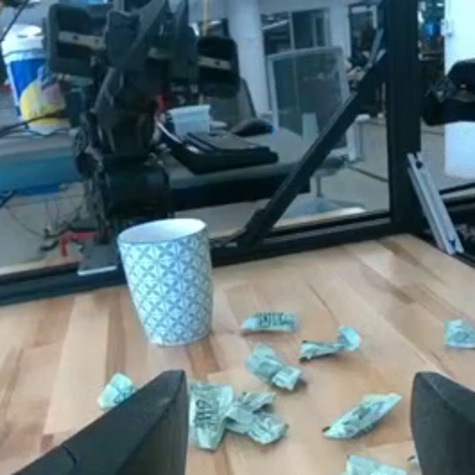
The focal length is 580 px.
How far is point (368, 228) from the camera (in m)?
0.724
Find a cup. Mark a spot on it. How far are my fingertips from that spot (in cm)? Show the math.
Where the fingertips would meet: pixel (302, 397), depth ≈ 11.0 cm
Cup: pixel (165, 257), depth ≈ 49.5 cm
Forward = object depth − fingertip depth = 49.5 − 11.0 = 38.5 cm
Right of the fingertips ≈ -8.1 cm
Down from the fingertips ≈ -5.2 cm
Straight-line distance = √(forward² + right² + down²) = √(38.5² + (-8.1)² + (-5.2)²) = 39.7 cm
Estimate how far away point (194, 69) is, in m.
0.588
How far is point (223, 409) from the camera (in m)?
0.407
